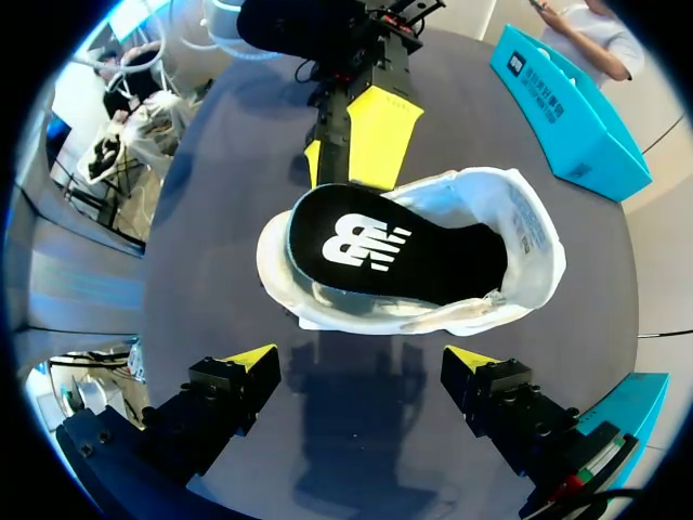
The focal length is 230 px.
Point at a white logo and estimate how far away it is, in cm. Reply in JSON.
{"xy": [364, 244], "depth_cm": 12.8}
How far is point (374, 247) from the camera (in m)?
0.132
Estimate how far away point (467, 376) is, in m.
0.077
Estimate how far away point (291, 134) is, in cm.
25.7
